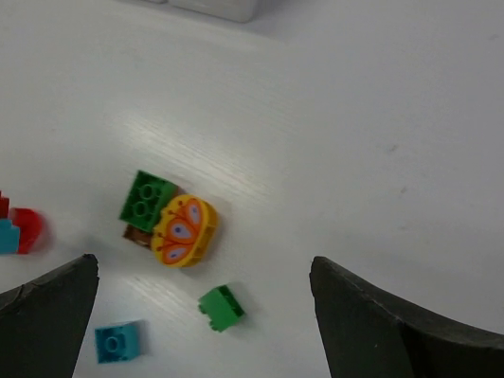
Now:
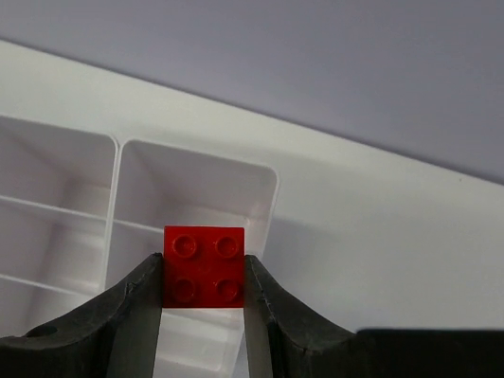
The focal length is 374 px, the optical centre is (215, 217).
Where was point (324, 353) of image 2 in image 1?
on the gripper
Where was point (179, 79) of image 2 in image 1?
out of view
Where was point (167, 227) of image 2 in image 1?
moved
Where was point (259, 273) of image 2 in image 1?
on the gripper
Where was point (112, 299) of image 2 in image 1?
on the gripper
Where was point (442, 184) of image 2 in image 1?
out of view
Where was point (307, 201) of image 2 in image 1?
out of view
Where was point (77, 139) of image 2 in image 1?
out of view
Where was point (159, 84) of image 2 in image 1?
out of view
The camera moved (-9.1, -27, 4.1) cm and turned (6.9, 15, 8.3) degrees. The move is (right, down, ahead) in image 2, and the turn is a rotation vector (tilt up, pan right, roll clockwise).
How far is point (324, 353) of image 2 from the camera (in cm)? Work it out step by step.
In image 1: it moves with the camera, so can't triangulate
Estimated depth ≈ 4.2 cm
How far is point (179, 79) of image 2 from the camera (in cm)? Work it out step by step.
In image 1: out of view, so can't triangulate
Estimated depth ≈ 35.6 cm
